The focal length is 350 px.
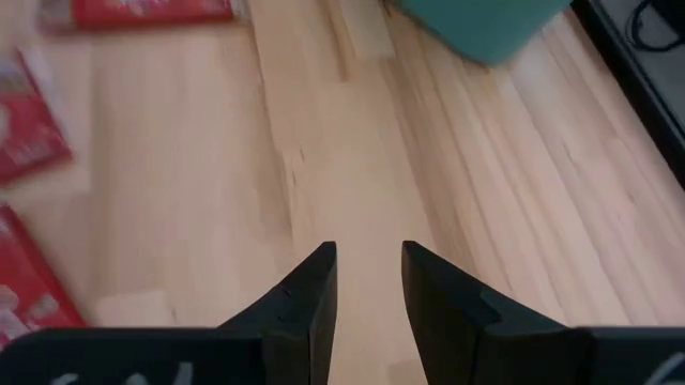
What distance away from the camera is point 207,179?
0.879 ft

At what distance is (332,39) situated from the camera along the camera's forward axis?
0.342 meters

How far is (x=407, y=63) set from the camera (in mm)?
345

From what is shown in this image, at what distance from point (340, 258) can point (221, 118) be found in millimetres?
153

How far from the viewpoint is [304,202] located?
0.895ft

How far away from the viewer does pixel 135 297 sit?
229 mm

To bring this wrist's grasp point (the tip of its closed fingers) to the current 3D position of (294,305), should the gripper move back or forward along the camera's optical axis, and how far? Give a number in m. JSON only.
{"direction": "back", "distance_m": 0.044}

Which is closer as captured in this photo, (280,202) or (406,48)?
(280,202)

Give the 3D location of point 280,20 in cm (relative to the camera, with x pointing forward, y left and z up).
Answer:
(34.0, 5.8, 17.2)

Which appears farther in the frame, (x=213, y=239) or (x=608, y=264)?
(x=608, y=264)

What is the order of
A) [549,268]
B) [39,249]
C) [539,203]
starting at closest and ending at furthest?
1. [39,249]
2. [549,268]
3. [539,203]

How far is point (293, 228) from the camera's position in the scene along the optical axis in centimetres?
26.4

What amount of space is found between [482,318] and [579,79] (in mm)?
422

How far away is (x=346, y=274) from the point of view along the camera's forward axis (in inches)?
10.12

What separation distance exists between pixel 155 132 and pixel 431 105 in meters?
0.244

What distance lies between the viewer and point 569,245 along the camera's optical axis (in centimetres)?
29.6

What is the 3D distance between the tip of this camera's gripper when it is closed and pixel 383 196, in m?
0.180

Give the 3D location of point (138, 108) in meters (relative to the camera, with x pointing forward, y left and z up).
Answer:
(0.281, 0.164, 0.071)

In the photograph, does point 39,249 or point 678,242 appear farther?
point 678,242

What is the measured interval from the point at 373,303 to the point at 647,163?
12.65 inches

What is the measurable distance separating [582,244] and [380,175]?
0.615 ft

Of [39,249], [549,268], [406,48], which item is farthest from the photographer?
[406,48]

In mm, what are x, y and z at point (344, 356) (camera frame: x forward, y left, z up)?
(236, -3, -111)

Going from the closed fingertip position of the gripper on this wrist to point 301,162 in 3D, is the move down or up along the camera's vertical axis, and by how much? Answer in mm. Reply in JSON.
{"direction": "up", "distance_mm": 46}

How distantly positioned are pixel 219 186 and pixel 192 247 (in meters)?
0.050

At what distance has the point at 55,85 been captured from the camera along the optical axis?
0.904 ft

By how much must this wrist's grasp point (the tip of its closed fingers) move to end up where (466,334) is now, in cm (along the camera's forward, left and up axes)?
(-4.5, -1.3, -0.7)
